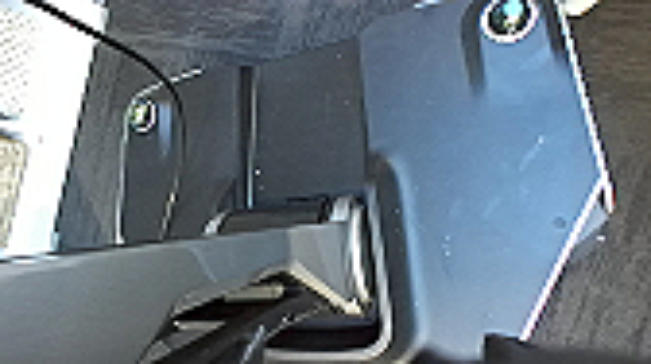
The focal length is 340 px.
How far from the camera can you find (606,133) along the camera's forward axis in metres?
0.56

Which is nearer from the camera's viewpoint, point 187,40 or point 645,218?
point 645,218

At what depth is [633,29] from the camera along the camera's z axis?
556 mm

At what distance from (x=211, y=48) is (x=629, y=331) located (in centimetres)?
101.6

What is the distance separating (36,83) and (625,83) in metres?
1.29

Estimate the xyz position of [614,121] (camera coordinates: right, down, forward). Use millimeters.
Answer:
(498, -105, 561)

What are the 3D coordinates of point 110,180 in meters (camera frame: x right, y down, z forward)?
(-0.587, -0.014, 0.962)

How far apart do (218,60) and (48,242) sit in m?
0.69

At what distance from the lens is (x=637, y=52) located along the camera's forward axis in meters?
0.55

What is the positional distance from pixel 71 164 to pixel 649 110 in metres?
1.36

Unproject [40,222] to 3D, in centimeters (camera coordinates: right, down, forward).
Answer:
(-74.4, 10.2, 90.8)

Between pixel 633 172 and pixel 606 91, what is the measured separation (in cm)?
14.2

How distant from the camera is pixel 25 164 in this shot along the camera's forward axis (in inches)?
34.34

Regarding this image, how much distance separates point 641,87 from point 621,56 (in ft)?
0.20

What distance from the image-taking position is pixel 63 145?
0.94m

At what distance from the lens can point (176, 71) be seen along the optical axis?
0.89 metres

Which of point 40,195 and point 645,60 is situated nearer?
point 645,60

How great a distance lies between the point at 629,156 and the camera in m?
0.55

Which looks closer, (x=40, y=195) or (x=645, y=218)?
(x=645, y=218)

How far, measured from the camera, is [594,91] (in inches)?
22.50

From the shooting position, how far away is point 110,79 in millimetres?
972
